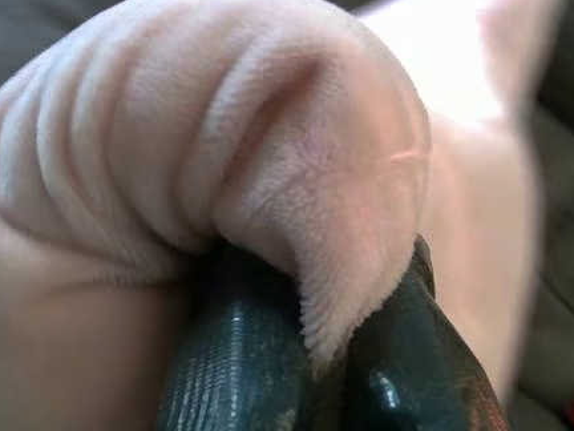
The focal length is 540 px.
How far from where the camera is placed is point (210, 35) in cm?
6.4

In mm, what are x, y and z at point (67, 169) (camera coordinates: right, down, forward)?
(-29, -6, 70)

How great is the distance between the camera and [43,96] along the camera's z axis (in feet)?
0.24

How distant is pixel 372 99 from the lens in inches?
2.47

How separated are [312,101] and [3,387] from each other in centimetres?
5.8

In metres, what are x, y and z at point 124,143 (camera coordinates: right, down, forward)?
(-0.021, -0.009, 0.067)

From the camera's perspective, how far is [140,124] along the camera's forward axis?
0.215 feet

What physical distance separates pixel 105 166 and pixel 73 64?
1.5 centimetres

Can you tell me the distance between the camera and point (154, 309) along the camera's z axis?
0.254ft

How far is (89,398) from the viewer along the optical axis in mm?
75

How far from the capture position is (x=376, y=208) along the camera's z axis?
6.1cm

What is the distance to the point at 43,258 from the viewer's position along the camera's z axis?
7.3cm

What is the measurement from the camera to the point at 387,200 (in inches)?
2.45

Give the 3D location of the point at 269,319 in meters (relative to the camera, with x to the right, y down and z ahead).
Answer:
(-0.002, 0.011, 0.059)

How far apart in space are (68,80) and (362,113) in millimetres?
40

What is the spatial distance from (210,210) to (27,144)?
0.03 meters
